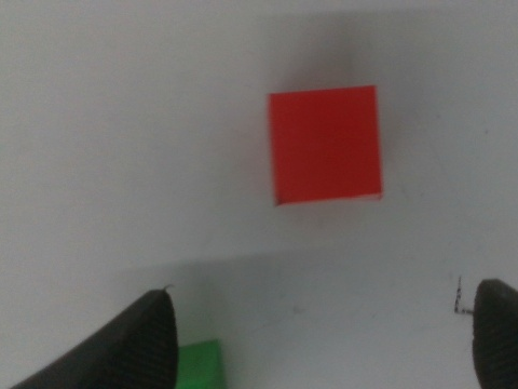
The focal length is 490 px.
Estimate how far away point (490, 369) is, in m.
0.11
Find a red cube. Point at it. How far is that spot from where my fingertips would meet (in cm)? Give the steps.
Where the fingertips would meet: at (330, 314), depth ≈ 11.9 cm
Red cube: at (326, 146), depth ≈ 21.9 cm
Forward = object depth - fingertip depth = 21.9 - 11.9 = 10.0 cm
Right of the fingertips ≈ 0.1 cm
Down from the fingertips ≈ -5.1 cm
Distance = √(forward² + right² + down²) = √(10.0² + 0.1² + (-5.1)²) = 11.2 cm
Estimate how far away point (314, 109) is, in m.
0.22
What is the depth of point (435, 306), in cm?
28.1
